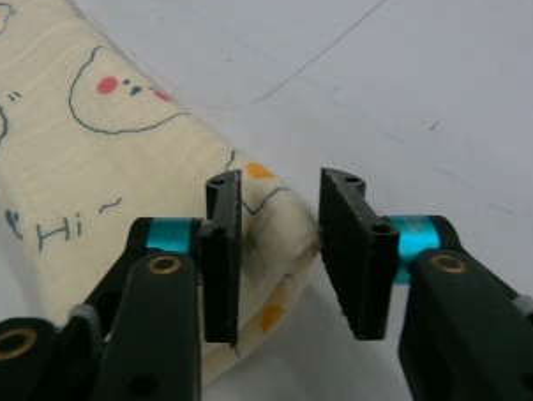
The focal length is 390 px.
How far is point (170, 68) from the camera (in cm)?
17.2
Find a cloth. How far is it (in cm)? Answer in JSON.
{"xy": [94, 158], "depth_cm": 12.9}
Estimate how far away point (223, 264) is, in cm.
6.9
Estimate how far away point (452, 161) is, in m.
0.124
